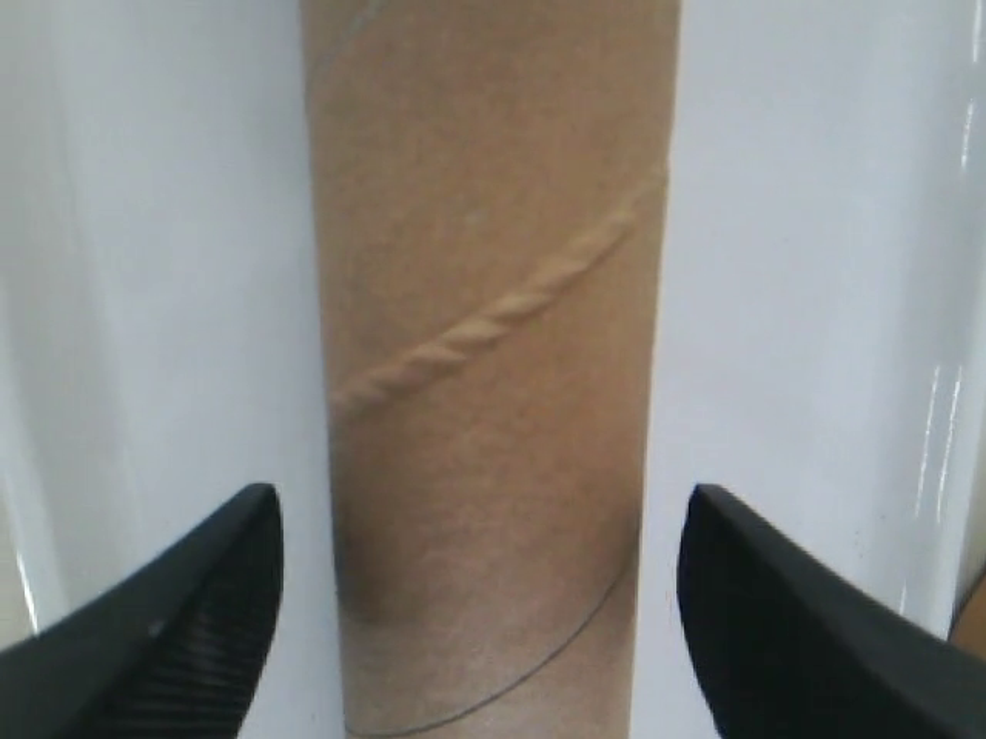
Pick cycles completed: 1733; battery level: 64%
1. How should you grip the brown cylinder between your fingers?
Close on it gently from both sides so that the cardboard doesn't get crushed.
2. need to line up on the empty cardboard tube at x=486, y=233, how much each way
Tell me briefly.
Slide 0.000 m left and 0.053 m up.
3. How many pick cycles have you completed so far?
You've been told 1733 pick cycles are complete, so that's my count.
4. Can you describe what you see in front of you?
A brown cardboard tube runs from the top to the bottom of the view, lying on a pale, whitish surface with shiny raised edges. Diagonal seams and a twisted ridge cross the tube. Two dark gripper fingers reach in from the lower corners, one on each side of it.
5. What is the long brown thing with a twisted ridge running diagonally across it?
A cardboard tube
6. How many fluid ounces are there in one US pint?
16 fluid ounces
